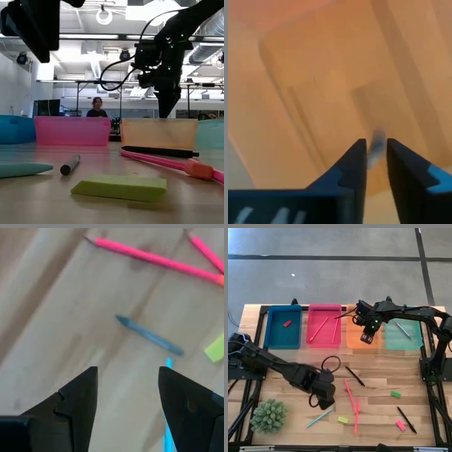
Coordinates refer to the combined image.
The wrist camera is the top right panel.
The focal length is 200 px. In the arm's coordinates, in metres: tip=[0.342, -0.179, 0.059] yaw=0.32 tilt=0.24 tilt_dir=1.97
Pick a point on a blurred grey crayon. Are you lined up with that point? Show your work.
Blurred grey crayon: at (375, 146)
Going straight down, the gripper lands at: (373, 124)
Offset right in the picture ≈ 0.002 m
Offset up in the picture ≈ -0.020 m
Picture right, in the arm's axes = (cos(yaw), sin(yaw)) = (cos(0.32), sin(0.32)) = (0.949, 0.315)
Picture up, in the arm's axes = (-sin(yaw), cos(yaw)) = (-0.315, 0.949)
Move = offset right · picture right + offset up · picture up = 0.002 · (0.949, 0.315) + (-0.020) · (-0.315, 0.949) = (0.008, -0.018) m
New position = tip + move = (0.342, -0.179) + (0.008, -0.018) = (0.350, -0.197) m
Distance to move = √(0.008² + (-0.018)²) = 0.01970 m
Lined up (within 0.02 m)? 0.01970 < 0.02, so yes
